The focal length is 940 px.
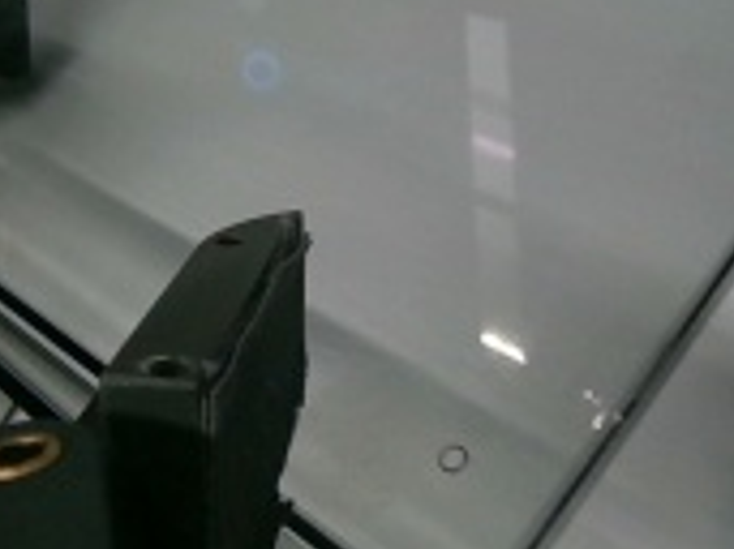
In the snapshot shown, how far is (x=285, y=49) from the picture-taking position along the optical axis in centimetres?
19.1

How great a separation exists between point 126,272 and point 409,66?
0.225ft

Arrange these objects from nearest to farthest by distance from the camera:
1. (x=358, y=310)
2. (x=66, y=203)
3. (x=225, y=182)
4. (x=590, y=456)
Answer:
1. (x=590, y=456)
2. (x=358, y=310)
3. (x=225, y=182)
4. (x=66, y=203)

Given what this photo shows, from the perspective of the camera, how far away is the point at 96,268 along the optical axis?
19.2cm

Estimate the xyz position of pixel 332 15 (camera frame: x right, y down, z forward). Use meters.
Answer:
(-0.007, -0.053, 0.187)

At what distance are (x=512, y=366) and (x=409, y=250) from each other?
2.9 centimetres

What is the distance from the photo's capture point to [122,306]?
0.18 m

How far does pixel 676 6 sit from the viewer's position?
0.482ft

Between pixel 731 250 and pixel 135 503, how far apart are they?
0.295 ft

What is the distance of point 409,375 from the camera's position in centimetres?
14.6

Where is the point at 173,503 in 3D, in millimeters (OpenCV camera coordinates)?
(-14, 16, 69)

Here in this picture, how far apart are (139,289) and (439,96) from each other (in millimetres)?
68

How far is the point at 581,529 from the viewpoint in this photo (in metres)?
0.12

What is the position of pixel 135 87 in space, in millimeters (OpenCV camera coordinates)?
(-51, -42, 210)

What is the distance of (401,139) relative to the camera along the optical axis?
0.17m

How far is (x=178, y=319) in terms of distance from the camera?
0.08 meters

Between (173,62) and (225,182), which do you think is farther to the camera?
(173,62)

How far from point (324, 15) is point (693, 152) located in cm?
8.6

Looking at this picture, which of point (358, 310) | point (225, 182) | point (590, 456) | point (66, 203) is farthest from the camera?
point (66, 203)

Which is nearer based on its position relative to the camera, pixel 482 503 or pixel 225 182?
pixel 482 503

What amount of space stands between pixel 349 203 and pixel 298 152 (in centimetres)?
1.8

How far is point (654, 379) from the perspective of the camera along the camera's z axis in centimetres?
12.4
